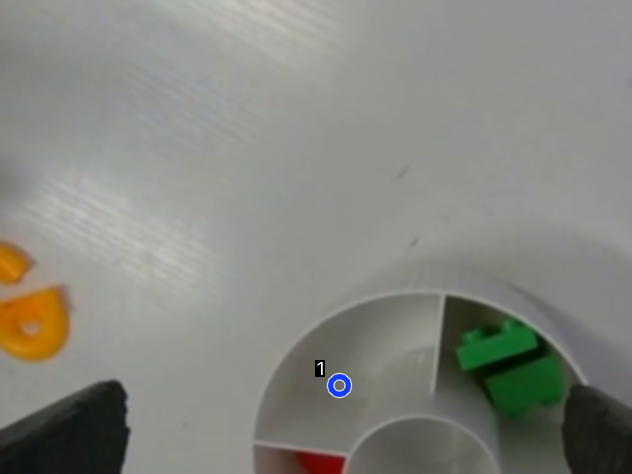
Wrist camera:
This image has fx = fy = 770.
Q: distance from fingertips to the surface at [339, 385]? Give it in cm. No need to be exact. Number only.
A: 24
